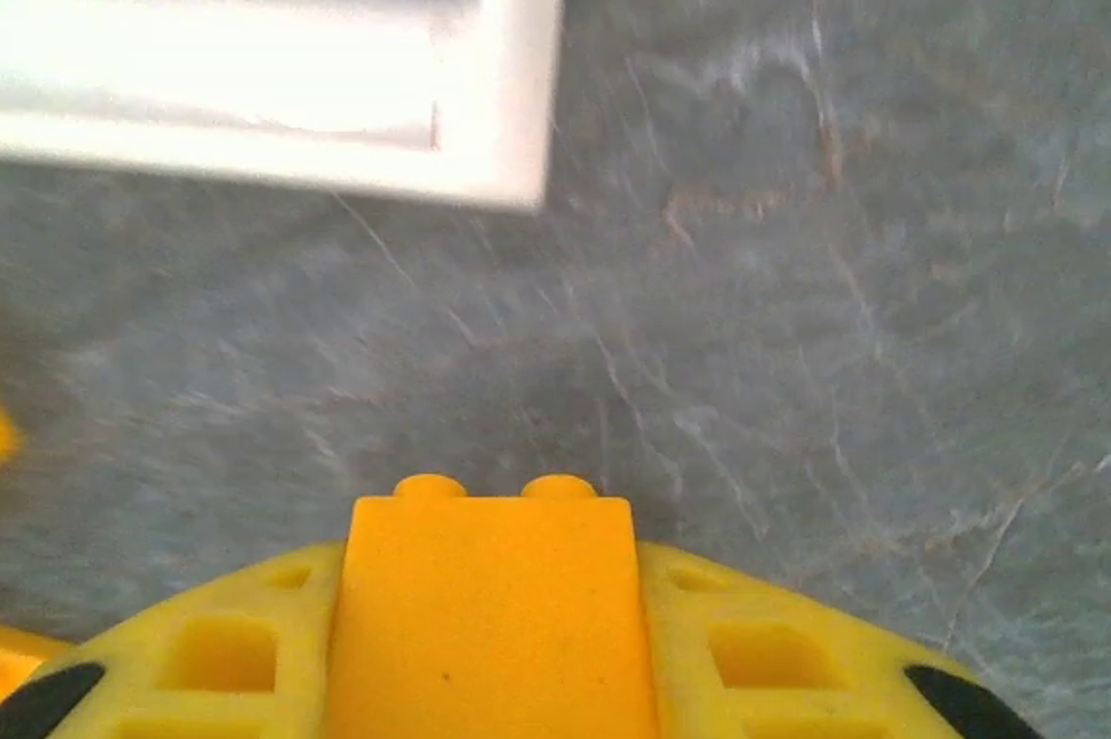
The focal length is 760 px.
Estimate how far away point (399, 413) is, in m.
0.136
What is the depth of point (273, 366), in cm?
13.9
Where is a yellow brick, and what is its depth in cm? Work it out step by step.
Location: (492, 616)
Endpoints: (335, 622), (645, 622)
Size in the image = 645 - 335 = 310 px
Real size ≈ 2.9 cm
Distance = focal length × real size / size in the image = 760 × 2.9 / 310 = 7.1 cm
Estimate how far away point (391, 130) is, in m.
0.108
